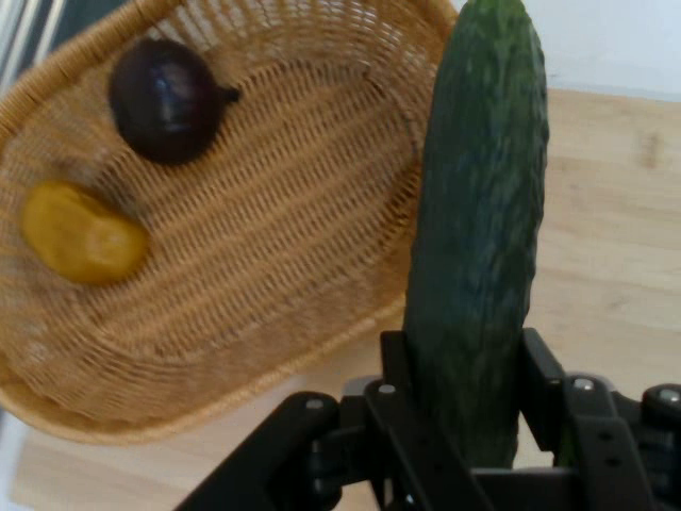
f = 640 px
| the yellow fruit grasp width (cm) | 5.5 |
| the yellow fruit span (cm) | 8.6 |
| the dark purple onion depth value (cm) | 39.9 |
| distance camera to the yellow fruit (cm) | 42.0 |
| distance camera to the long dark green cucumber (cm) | 15.5 |
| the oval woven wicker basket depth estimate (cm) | 43.8 |
